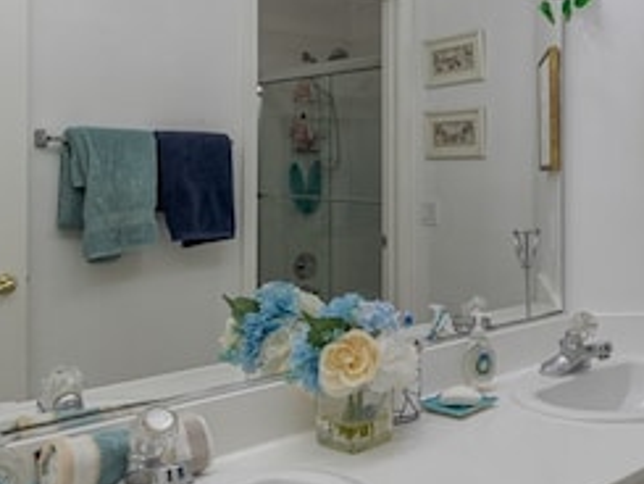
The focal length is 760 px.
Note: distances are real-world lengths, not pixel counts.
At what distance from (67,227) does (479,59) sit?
947mm

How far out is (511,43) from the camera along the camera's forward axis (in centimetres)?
177

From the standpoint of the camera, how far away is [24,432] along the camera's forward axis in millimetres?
1195

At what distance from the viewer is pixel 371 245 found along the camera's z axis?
156 centimetres

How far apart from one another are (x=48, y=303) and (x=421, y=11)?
902mm

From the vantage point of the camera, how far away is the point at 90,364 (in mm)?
1278

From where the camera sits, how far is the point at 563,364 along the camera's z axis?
1.66 m

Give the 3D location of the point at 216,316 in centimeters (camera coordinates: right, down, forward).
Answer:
(-16, 12, 138)

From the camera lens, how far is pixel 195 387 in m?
1.33

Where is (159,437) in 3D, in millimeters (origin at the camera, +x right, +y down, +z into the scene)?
(-204, 263, 1160)

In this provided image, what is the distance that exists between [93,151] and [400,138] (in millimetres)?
610

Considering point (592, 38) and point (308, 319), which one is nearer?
point (308, 319)

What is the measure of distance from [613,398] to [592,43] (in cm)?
89

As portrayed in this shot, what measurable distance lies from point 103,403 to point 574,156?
1210 millimetres

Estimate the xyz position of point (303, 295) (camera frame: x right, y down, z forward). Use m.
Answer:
(-0.02, 0.09, 1.34)

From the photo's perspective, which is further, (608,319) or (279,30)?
(608,319)

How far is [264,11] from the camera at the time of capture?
4.53ft

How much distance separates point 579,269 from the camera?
1.88 metres

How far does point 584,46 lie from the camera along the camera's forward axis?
183 centimetres

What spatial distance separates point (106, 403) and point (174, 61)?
54 centimetres

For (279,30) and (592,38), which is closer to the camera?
(279,30)
